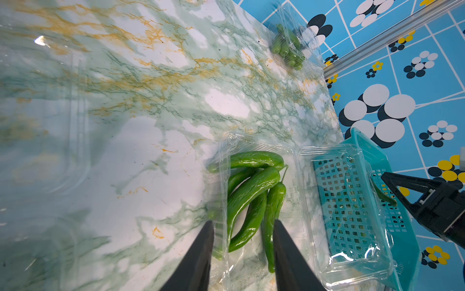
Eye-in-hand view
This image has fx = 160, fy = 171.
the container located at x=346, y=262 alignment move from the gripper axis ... right by 19.4 cm / down by 24.0 cm
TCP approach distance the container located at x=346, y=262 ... 10.7 cm
